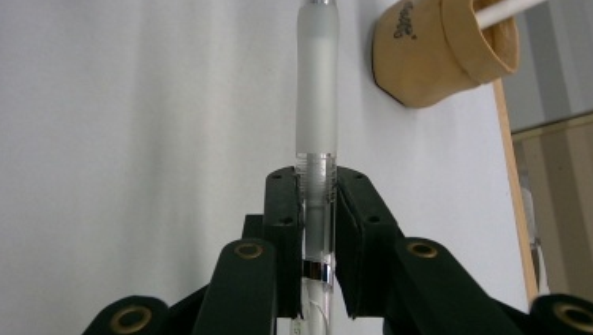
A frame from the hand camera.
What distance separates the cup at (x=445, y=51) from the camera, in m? 0.22 metres
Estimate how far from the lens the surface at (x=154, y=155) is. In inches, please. 6 inches
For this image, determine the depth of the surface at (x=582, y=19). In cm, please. 121 centimetres
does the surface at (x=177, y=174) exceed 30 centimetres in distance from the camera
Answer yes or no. No
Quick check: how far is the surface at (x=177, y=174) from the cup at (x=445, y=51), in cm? 18 centimetres
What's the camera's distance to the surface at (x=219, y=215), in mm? 159 millimetres
